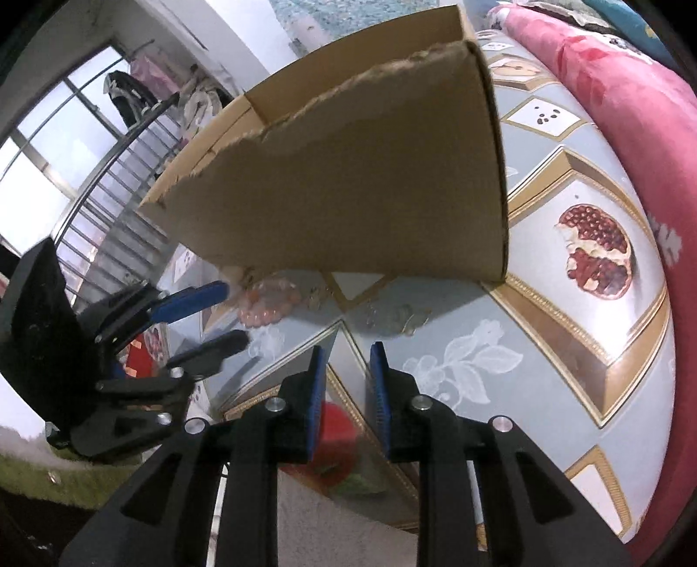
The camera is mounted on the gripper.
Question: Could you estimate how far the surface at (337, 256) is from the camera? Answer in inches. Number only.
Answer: 6.1

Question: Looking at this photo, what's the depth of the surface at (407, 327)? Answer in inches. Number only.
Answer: 5.4

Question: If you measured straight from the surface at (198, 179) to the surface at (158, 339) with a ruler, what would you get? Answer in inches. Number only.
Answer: 10.9

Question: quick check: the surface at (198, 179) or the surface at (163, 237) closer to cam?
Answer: surface at (198, 179)

